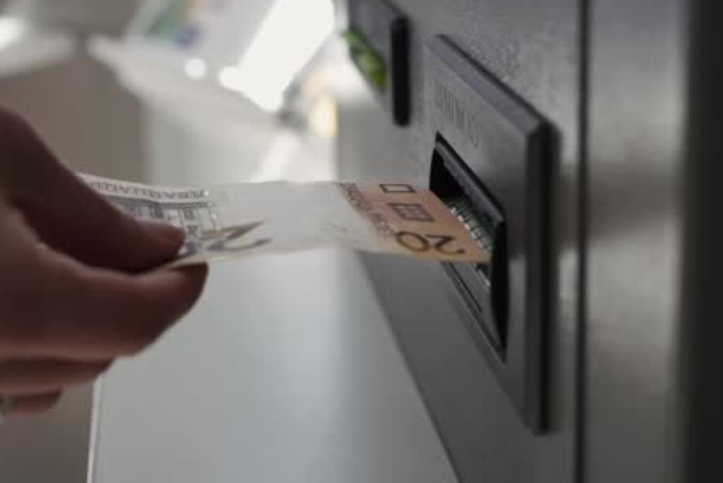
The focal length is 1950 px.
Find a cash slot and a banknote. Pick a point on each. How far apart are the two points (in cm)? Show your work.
Cash slot: pixel (486, 235), depth ≈ 61.9 cm
Banknote: pixel (297, 220), depth ≈ 60.6 cm
Difference in the image plane ≈ 5.9 cm
Depth difference = 61.9 − 60.6 = 1.3 cm
Total distance = √(difference in the image plane² + depth difference²) = √(5.9² + 1.3²) = 6.0 cm
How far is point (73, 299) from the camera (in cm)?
51.1
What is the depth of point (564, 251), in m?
0.540
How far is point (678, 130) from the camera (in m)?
0.465
